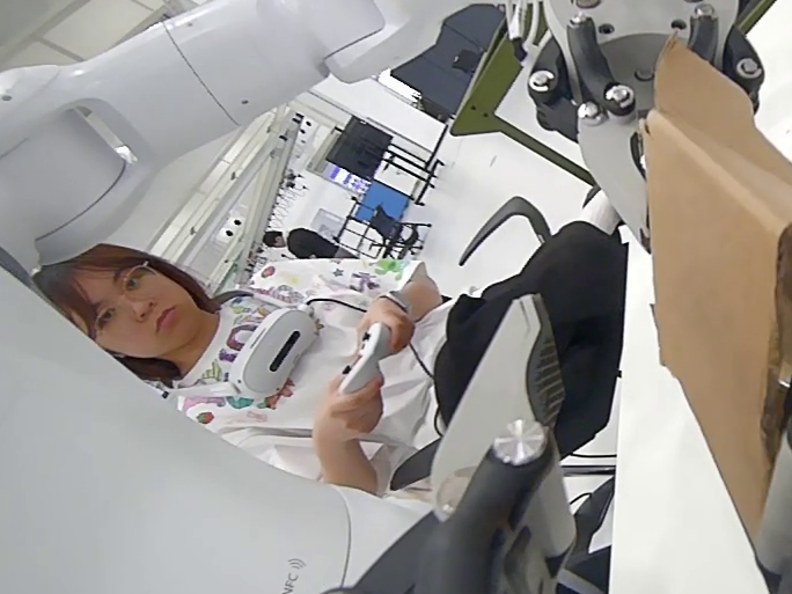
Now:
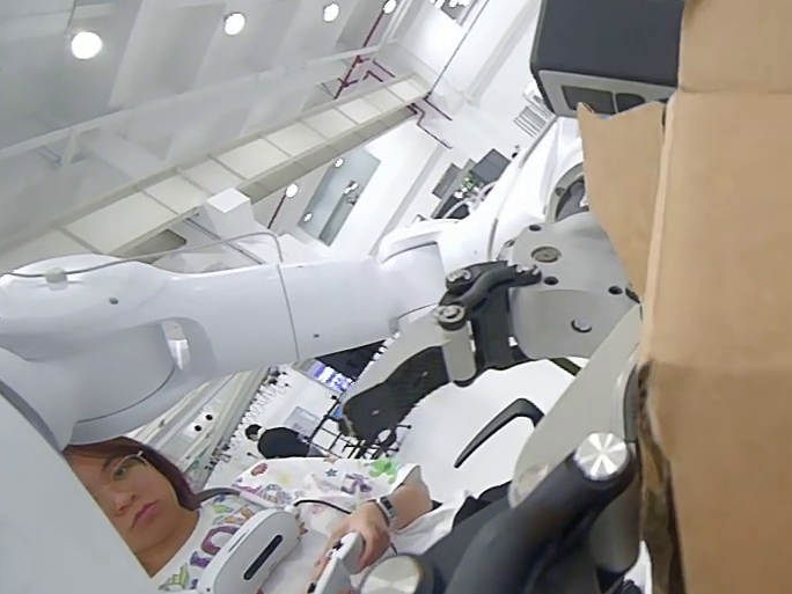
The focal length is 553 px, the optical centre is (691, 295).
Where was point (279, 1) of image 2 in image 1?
out of view
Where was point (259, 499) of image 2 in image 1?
[273, 299]
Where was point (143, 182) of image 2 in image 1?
out of view
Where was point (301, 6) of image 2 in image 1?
out of view
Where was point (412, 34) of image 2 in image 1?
out of view
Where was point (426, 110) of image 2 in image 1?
out of view
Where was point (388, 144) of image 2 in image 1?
out of view
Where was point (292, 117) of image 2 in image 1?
out of view
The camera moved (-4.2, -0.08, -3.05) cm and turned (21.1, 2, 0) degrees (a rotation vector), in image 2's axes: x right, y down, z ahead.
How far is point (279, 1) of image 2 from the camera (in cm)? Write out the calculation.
Match in image 1: out of view, so can't triangulate
Estimated depth ~ 538.5 cm
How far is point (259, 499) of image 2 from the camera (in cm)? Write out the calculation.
Match in image 1: (273, 299)
Lens distortion: too large to triangulate
Estimated depth ~ 85.2 cm
